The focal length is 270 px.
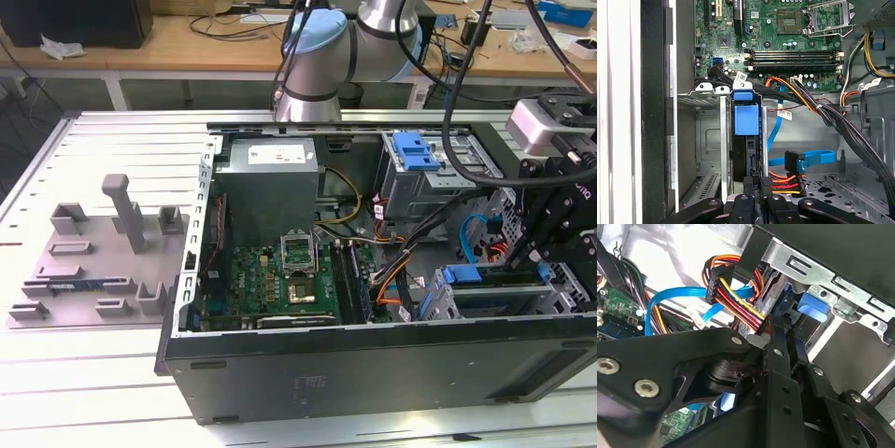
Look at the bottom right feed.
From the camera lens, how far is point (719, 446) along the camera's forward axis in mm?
70

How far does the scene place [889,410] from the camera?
160mm

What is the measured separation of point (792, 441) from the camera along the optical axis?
0.233 feet

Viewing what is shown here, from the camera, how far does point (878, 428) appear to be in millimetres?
102

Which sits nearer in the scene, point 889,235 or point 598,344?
point 598,344

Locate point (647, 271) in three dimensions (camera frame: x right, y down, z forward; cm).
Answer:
(-11.0, -7.2, 31.5)

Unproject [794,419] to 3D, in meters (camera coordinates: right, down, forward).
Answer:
(0.015, 0.025, 0.080)

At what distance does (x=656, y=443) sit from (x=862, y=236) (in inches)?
4.45

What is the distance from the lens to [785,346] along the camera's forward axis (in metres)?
0.132

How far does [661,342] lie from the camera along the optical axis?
0.304 ft

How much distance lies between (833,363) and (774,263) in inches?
6.23

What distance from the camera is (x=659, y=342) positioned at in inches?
3.63

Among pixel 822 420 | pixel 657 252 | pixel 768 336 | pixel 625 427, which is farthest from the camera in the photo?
pixel 657 252

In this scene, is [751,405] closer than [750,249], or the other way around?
[751,405]

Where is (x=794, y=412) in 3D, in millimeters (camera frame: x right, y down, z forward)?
(15, 24, 83)

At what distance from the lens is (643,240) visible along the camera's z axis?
30.0 cm

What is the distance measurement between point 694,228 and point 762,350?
21.1 cm

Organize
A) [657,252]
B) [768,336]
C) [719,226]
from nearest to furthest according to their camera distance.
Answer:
[719,226], [768,336], [657,252]

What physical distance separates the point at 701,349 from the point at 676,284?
0.783ft

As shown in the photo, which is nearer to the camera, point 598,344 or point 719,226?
point 598,344

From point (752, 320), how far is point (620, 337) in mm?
204

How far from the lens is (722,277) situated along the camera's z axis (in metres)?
0.158

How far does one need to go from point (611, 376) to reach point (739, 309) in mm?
94
